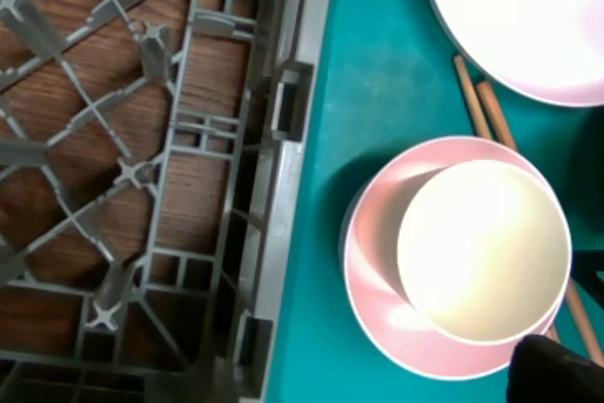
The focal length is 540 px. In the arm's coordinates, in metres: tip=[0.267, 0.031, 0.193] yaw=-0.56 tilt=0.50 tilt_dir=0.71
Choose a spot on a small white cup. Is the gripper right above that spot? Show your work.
Small white cup: pixel (485, 238)
Where the gripper would land: (194, 236)
Offset right in the image ≈ 0.117 m
Offset up in the image ≈ 0.006 m
Image right, in the arm's axes = (cos(yaw), sin(yaw)) = (cos(-0.56), sin(-0.56)) = (0.847, -0.531)
Image up, in the arm's axes = (-sin(yaw), cos(yaw)) = (0.531, 0.847)
Move = offset right × image right + offset up × image up = 0.117 × (0.847, -0.531) + 0.006 × (0.531, 0.847) = (0.102, -0.057) m
Target = tip + move = (0.267, 0.031) + (0.102, -0.057) = (0.369, -0.026) m
Distance to move = √(0.102² + (-0.057)²) = 0.117 m
Lined up (within 0.02 m)? 0.117 ≥ 0.02, so no
